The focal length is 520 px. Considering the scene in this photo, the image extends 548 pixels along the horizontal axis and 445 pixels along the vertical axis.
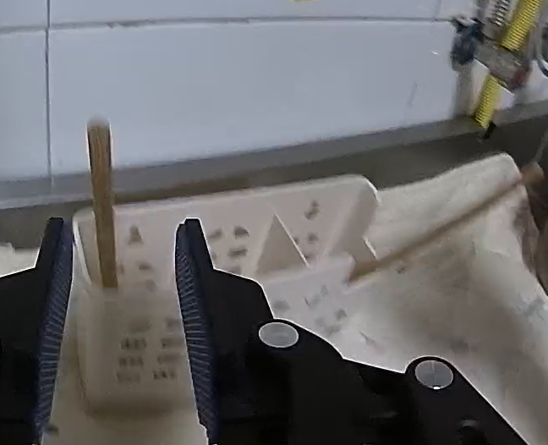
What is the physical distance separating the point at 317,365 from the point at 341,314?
0.906 feet

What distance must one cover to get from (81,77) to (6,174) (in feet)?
0.288

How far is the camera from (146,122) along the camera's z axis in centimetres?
34.6

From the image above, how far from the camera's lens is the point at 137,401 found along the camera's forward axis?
0.326 meters

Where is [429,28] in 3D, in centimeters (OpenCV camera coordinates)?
(14.6, -16.1, 43.0)

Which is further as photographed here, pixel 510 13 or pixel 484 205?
pixel 484 205

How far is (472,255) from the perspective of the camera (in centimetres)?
55.1

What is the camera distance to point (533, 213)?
62.9 cm

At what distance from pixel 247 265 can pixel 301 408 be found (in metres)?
0.283

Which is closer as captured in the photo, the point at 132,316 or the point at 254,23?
the point at 132,316

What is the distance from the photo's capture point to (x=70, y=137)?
0.323 m

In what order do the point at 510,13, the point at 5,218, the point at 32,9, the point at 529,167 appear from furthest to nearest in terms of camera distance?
the point at 529,167
the point at 510,13
the point at 5,218
the point at 32,9

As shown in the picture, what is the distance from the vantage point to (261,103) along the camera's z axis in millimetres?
386

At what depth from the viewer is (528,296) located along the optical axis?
1.695 feet

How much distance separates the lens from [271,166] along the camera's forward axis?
0.404 meters

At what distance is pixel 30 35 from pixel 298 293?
21.6 centimetres

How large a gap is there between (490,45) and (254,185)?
256mm

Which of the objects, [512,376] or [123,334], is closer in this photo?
[123,334]

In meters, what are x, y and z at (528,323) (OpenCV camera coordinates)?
(0.267, 0.114, 0.487)

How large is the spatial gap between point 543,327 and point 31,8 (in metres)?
0.535

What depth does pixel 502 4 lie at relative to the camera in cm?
41.5

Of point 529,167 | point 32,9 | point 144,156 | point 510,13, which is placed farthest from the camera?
point 529,167

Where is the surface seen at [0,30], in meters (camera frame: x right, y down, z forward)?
(-0.153, -0.107, 0.251)
